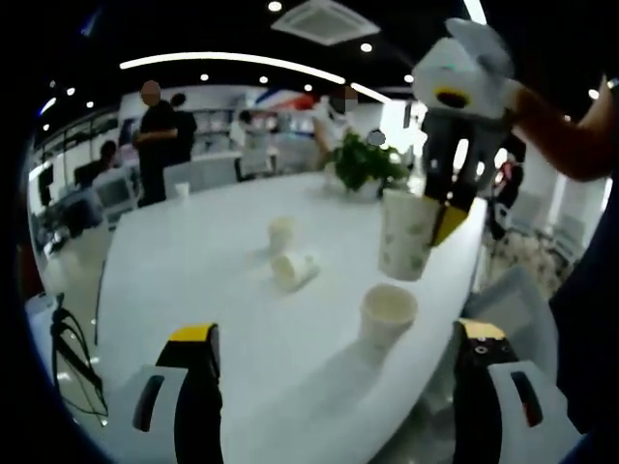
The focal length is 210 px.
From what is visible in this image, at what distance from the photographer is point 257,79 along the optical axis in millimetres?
4583

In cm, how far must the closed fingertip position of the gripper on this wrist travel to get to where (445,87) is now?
19.2

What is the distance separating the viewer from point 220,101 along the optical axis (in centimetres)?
421.4

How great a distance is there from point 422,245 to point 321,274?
398mm

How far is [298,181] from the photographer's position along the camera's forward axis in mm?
1603

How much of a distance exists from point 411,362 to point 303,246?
0.497m

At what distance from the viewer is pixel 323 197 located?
4.030 feet

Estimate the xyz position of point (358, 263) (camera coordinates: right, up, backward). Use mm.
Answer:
(91, -79, -644)

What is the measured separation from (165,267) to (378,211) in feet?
3.361

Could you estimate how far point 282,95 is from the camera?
540.6 centimetres

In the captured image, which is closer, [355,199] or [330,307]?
[330,307]

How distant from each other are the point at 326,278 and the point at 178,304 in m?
0.407

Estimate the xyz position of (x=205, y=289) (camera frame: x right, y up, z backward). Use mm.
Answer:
(-323, -134, -458)

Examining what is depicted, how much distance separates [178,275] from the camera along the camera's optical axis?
1.583 ft

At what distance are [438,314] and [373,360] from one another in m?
0.229

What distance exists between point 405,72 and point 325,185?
5.195 meters

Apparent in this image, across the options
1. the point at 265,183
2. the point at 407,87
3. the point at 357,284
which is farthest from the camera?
the point at 407,87

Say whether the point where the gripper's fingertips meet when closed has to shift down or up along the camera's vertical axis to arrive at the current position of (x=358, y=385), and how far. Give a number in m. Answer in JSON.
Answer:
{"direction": "down", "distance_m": 0.207}

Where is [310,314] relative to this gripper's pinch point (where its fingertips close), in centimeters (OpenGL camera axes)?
(-3.9, -12.1, -31.6)

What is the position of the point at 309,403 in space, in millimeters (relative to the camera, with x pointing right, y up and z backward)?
(-33, -269, -256)

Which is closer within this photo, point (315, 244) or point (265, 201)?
point (315, 244)

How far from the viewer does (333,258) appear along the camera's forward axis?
0.653 metres

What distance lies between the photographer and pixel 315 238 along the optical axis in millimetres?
768

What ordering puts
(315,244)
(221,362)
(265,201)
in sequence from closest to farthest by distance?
1. (221,362)
2. (315,244)
3. (265,201)

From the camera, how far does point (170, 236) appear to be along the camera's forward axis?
660 millimetres

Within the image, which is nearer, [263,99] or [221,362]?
[221,362]

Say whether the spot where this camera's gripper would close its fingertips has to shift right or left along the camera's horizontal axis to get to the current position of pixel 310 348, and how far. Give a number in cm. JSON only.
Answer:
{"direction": "left", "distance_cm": 3.3}
